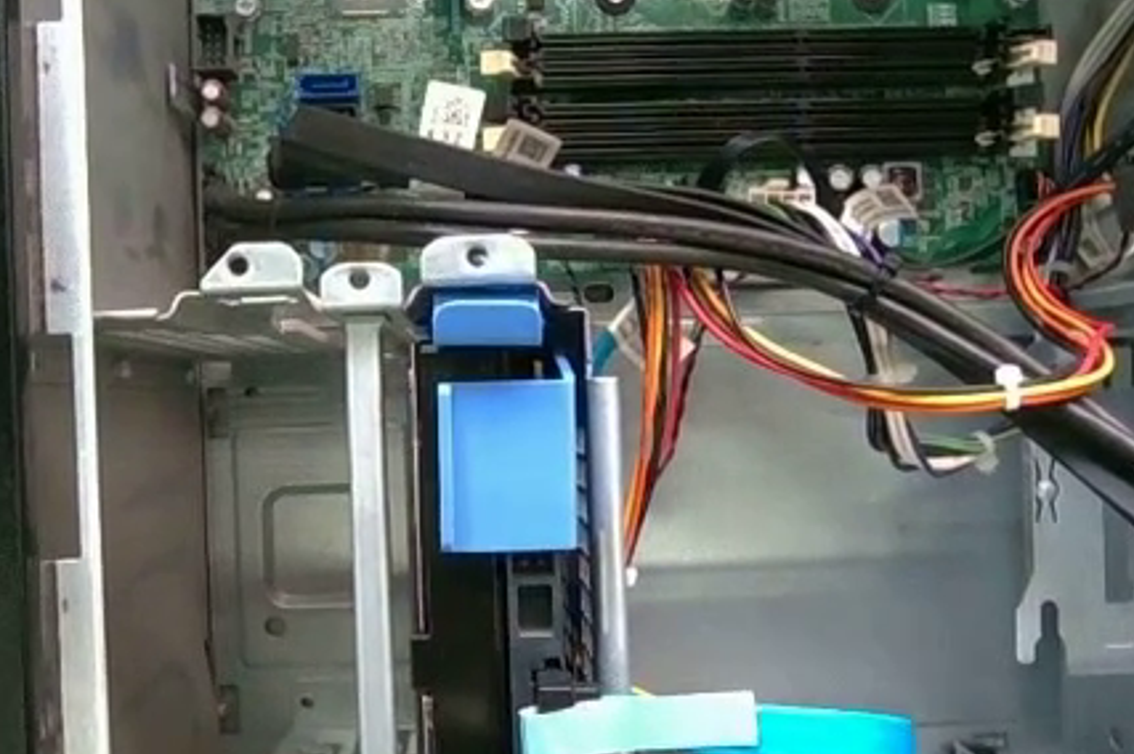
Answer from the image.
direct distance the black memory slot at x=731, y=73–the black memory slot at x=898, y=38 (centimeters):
5.1
